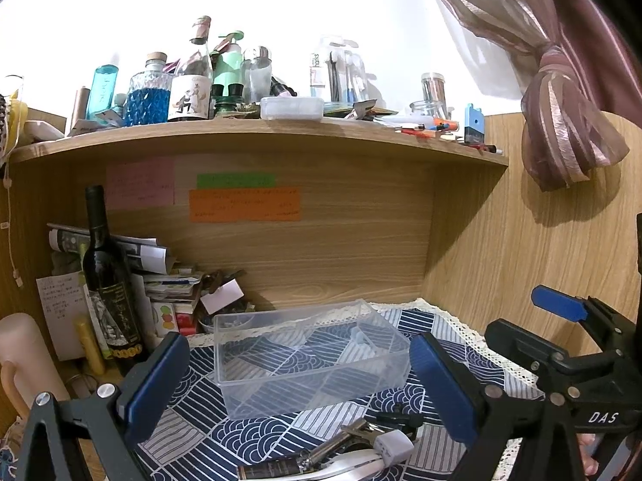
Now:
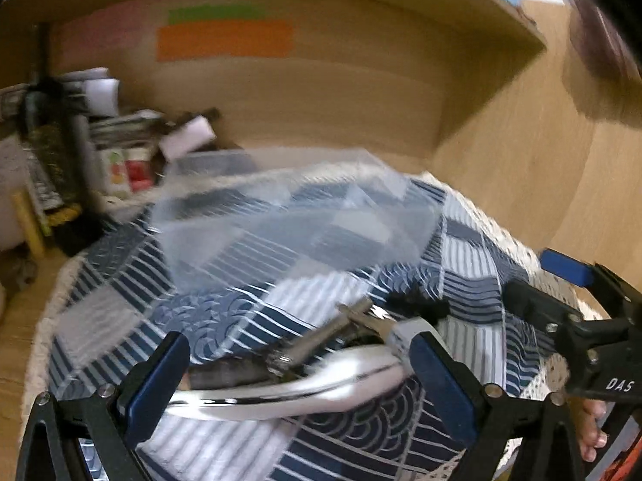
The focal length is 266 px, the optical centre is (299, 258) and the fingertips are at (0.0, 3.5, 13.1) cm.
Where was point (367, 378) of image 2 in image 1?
[362, 466]
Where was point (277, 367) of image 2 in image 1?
[302, 465]
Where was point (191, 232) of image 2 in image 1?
[235, 375]
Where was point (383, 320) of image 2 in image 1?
[373, 432]
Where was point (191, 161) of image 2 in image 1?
[230, 317]
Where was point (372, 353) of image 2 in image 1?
[364, 453]
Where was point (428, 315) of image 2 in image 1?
[409, 425]
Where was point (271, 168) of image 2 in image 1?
[291, 319]
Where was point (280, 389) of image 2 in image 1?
[305, 476]
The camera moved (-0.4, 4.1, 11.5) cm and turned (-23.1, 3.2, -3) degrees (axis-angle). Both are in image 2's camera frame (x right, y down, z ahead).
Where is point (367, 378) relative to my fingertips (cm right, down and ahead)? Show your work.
Same point in image 1: (362, 466)
Lens distortion: too large to triangulate
Estimated depth ≈ 13.8 cm
Right of the camera ≈ 3.9 cm
Down from the camera ≈ 6.9 cm
Offset = (right, down, depth) - fingertips = (3.9, 6.9, 13.8) - (0.0, 3.5, 13.1) = (3.9, 3.4, 0.7) cm
Between the fingers? no
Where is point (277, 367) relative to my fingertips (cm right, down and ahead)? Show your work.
Same point in image 1: (302, 465)
Lens distortion: too large to triangulate
Estimated depth ≈ 15.6 cm
Right of the camera ≈ -1.4 cm
Down from the camera ≈ 6.8 cm
Offset = (right, down, depth) - fingertips = (-1.4, 6.8, 15.6) - (0.0, 3.5, 13.1) = (-1.4, 3.3, 2.5) cm
Between the fingers? no
